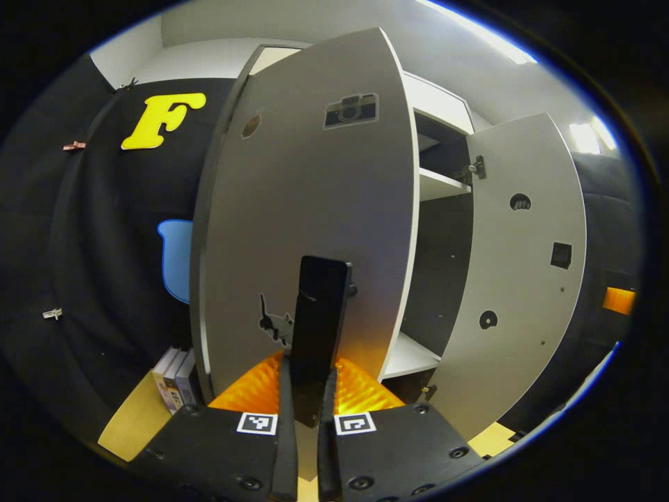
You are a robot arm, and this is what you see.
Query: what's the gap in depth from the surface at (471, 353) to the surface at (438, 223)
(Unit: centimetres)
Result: ~5.9 centimeters.
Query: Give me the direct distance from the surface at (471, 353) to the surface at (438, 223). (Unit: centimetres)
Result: ~11.1 centimeters.
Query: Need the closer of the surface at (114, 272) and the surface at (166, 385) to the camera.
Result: The surface at (166, 385).
